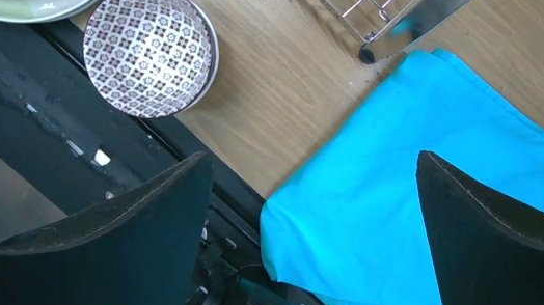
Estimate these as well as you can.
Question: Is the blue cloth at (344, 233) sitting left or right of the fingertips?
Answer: right

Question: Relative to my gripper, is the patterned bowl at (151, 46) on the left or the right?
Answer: left

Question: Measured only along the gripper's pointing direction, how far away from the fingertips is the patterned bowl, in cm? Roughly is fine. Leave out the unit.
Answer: 22

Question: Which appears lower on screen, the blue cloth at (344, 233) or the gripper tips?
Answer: the blue cloth at (344, 233)

